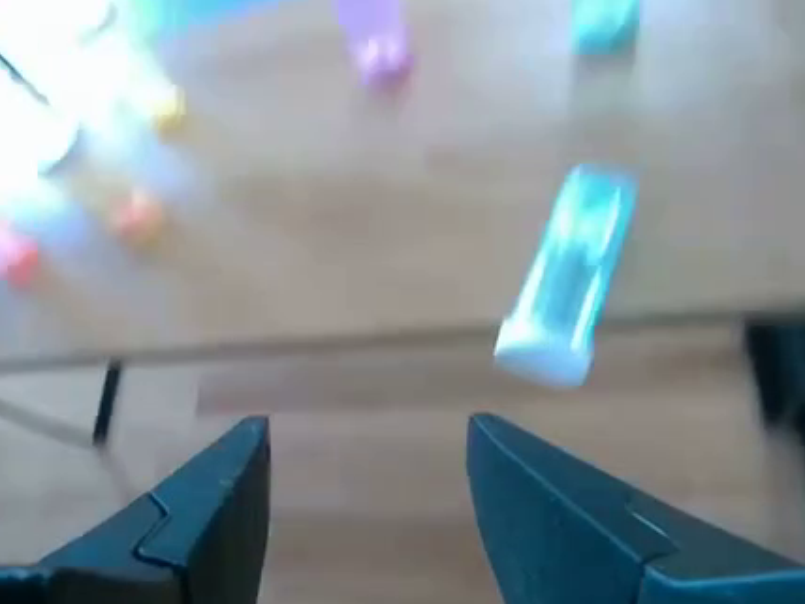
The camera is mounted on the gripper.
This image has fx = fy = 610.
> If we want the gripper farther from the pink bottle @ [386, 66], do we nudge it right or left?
left
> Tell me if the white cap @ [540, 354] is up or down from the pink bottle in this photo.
down
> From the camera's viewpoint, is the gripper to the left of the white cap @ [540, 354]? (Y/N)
Y
